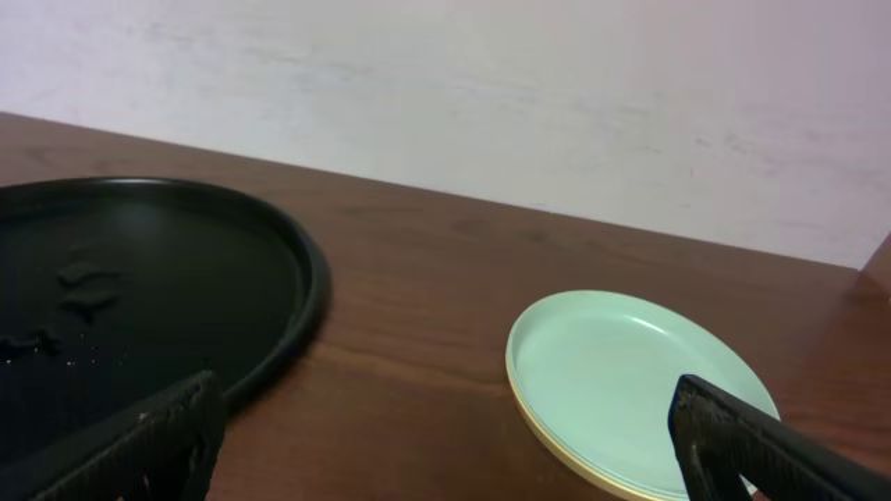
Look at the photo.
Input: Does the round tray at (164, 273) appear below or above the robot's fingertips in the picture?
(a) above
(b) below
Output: (a)
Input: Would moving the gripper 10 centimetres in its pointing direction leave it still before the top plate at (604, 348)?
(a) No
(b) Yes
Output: (b)
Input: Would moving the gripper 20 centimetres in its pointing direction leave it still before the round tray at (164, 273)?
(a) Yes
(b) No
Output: (a)
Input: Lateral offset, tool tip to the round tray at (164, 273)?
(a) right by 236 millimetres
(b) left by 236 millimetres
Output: (b)
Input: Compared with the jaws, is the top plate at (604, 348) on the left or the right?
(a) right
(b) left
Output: (a)
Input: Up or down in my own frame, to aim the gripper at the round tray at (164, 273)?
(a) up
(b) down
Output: (b)
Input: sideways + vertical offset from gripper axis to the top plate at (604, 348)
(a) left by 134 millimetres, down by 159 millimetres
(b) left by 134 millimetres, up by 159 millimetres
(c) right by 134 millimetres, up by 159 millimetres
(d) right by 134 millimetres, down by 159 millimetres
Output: (d)
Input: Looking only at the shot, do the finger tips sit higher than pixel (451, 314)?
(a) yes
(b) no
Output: (b)
